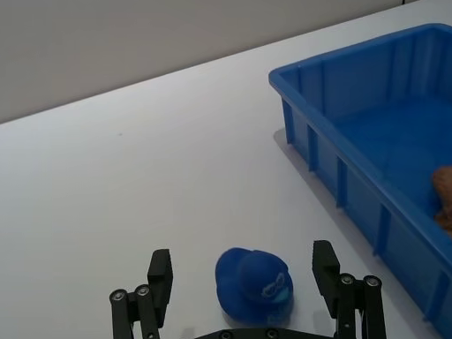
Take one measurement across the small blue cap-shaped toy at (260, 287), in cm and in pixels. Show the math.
Actual span ≈ 4.3 cm
Edges: (216, 284), (292, 290)
Span in pixels = √((292 − 216)² + (290 − 284)²) = 76 px
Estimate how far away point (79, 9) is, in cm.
43.8
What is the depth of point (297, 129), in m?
0.296
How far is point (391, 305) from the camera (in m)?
0.196
